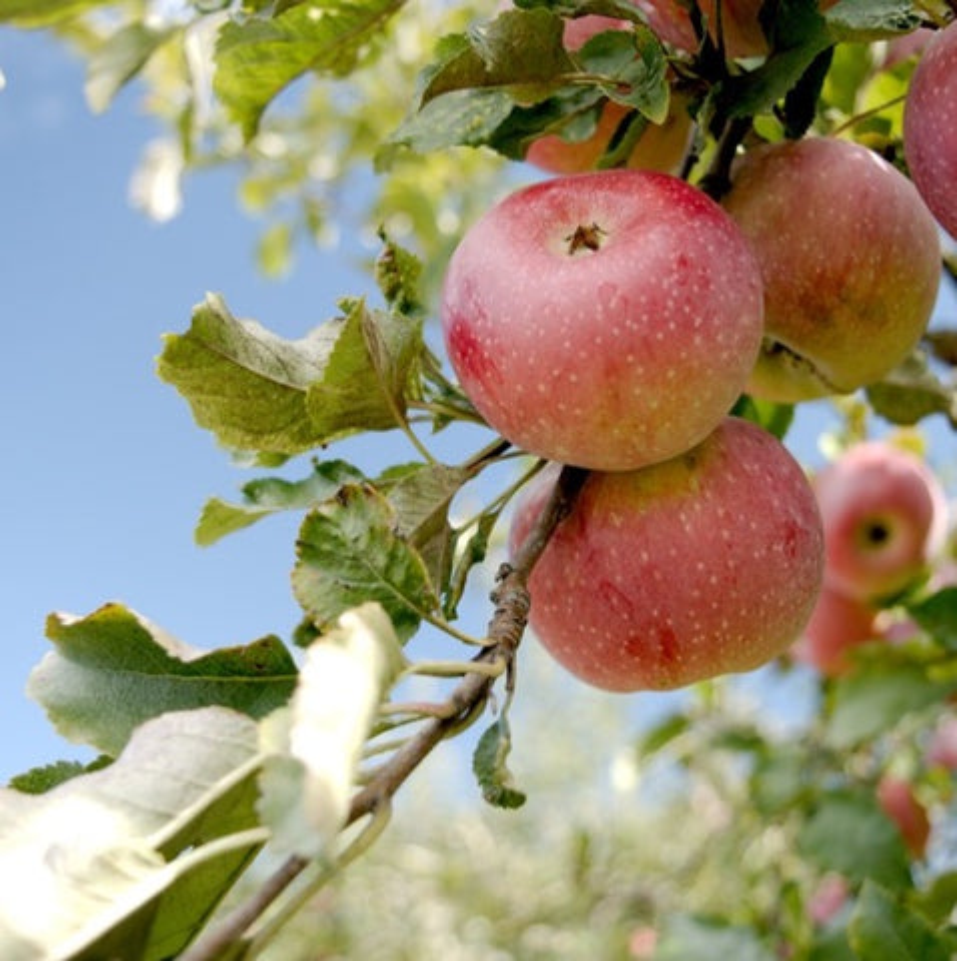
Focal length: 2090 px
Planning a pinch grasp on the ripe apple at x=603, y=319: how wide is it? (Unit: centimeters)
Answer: Roughly 7.7 centimeters.
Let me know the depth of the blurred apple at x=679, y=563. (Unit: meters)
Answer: Depth: 0.541 meters.
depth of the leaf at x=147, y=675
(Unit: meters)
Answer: It's 0.484 meters away.
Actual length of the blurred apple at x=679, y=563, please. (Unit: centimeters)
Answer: close to 8.0 centimeters
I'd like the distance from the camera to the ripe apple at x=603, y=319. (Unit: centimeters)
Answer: The camera is 50.0 centimeters from the ripe apple at x=603, y=319.
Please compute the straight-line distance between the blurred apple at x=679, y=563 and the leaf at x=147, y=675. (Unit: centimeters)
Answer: About 14.3 centimeters, straight-line.
